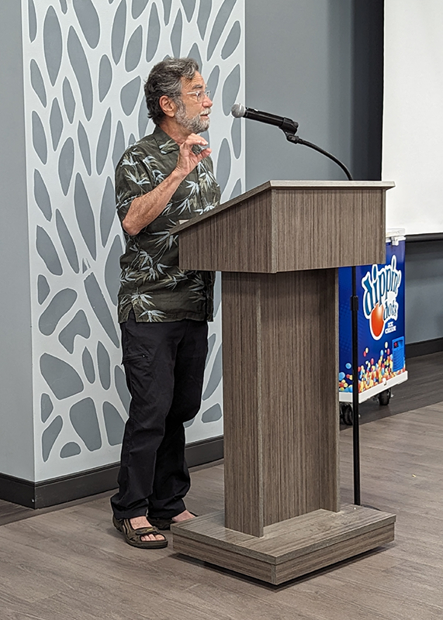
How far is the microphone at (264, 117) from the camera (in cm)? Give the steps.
Edges: (231, 109), (297, 128)
Actual size across the view ≈ 20.8 cm
Size in pixels = √((297 − 231)² + (128 − 109)²) = 69 px
Focal length ≈ 860 px
Depth = focal length × actual size ÷ size in pixels = 860 × 20.8 ÷ 69 = 259.2 cm
